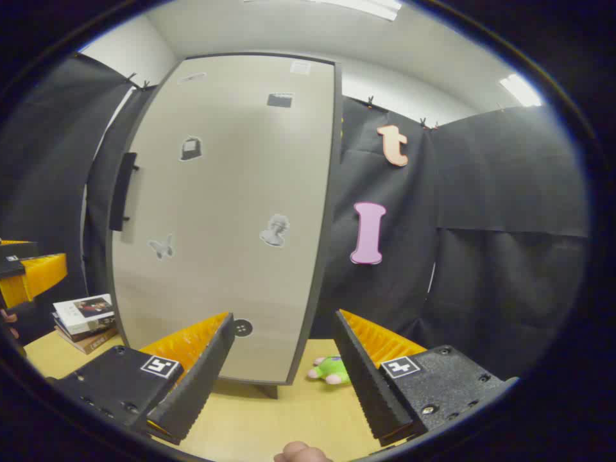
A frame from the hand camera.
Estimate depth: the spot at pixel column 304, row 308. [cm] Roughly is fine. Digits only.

28

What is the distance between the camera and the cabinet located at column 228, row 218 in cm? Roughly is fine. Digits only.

27

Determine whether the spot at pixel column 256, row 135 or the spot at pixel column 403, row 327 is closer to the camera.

spot at pixel column 256, row 135

